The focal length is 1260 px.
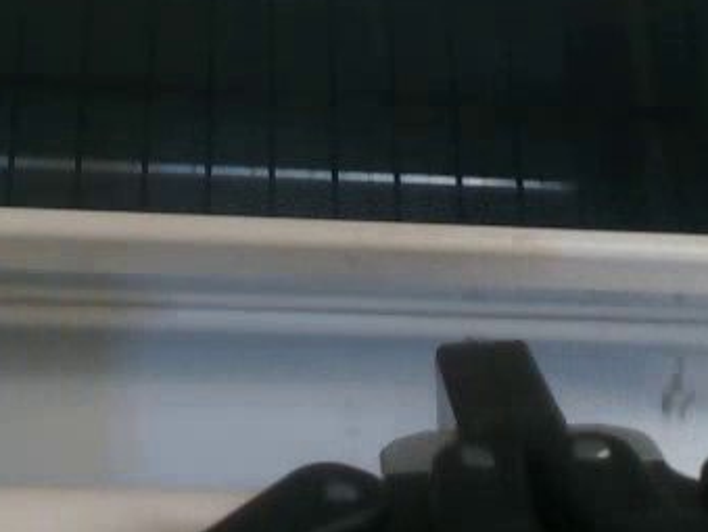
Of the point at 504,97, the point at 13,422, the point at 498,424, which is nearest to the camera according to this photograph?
the point at 498,424

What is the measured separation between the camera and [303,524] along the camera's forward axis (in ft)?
0.41

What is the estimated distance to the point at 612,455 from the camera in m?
0.14

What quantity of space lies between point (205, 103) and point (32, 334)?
0.11 meters

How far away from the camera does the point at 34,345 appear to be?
1.512ft

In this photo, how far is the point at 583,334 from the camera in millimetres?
500

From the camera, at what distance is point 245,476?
1.509ft

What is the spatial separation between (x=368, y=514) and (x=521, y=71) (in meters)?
0.41

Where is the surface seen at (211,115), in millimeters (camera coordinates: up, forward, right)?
(59, 491, -56)

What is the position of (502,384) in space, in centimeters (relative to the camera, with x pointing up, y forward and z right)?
(-1.5, 16.1, 1.8)

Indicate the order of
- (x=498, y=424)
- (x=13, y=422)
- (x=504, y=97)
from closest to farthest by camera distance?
(x=498, y=424) → (x=13, y=422) → (x=504, y=97)

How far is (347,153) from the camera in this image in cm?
49.7

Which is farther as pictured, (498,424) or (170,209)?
(170,209)

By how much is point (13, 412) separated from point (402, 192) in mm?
170

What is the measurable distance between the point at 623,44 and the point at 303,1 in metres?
0.13

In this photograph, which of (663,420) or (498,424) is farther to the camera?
(663,420)

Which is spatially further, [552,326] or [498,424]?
[552,326]

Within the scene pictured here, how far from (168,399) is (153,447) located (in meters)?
0.02

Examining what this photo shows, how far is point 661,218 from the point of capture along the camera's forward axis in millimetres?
510

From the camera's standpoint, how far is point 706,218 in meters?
0.50

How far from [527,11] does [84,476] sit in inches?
10.27

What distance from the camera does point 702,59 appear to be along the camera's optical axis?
0.50m

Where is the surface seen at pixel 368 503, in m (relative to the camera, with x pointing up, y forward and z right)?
(-0.024, 0.131, 0.001)
